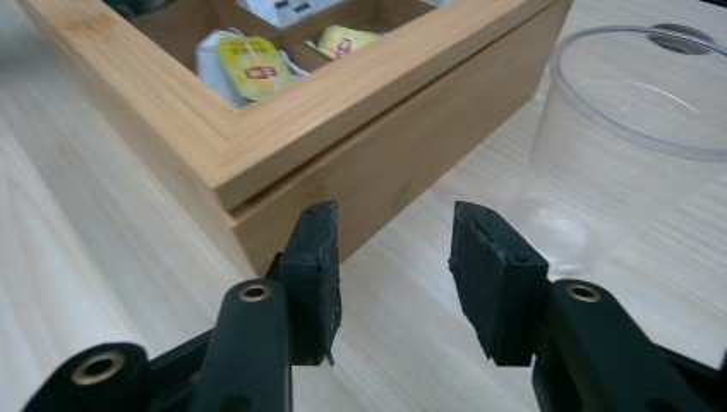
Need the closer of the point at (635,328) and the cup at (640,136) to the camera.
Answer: the point at (635,328)
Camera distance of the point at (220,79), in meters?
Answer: ~0.159 meters
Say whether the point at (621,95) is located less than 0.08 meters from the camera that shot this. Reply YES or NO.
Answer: NO
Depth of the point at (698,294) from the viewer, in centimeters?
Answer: ~17.6 centimeters
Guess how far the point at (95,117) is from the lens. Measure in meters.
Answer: ~0.263 meters
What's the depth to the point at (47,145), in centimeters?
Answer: ~24.7 centimeters
